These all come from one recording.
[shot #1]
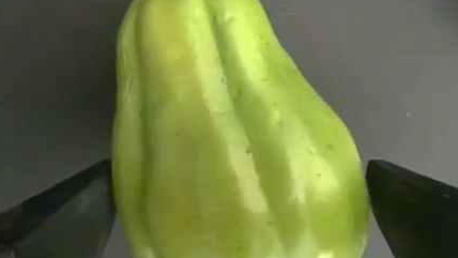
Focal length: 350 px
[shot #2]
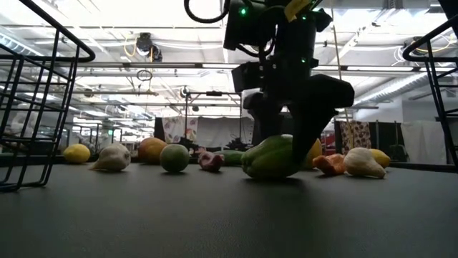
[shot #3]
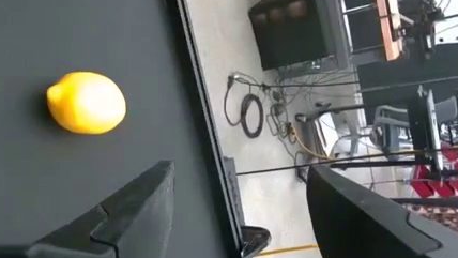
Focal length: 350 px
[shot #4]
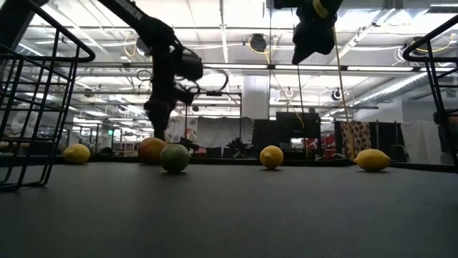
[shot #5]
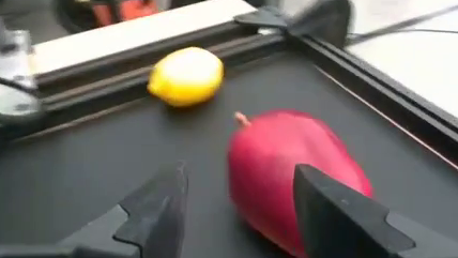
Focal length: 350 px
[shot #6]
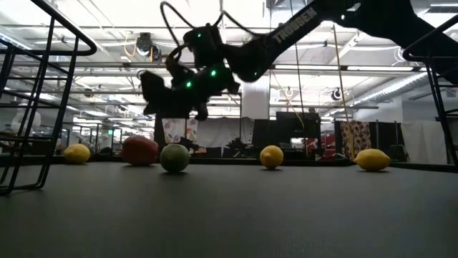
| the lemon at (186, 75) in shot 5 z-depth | 31 cm |
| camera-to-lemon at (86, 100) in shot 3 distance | 27 cm |
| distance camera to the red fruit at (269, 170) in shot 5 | 19 cm |
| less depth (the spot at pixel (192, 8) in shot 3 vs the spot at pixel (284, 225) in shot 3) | The spot at pixel (192, 8) in shot 3 |
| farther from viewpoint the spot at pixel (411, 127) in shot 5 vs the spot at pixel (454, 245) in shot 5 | The spot at pixel (411, 127) in shot 5 |
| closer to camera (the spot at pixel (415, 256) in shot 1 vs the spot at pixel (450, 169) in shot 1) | The spot at pixel (415, 256) in shot 1 |
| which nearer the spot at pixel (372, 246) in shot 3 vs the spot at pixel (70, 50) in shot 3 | The spot at pixel (372, 246) in shot 3 |
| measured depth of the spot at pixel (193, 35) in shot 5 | 40 cm |
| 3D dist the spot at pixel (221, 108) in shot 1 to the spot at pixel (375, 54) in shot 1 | 8 cm |
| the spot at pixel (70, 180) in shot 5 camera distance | 27 cm |
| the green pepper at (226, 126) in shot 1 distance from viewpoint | 8 cm |
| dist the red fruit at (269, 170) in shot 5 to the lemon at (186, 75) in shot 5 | 15 cm |
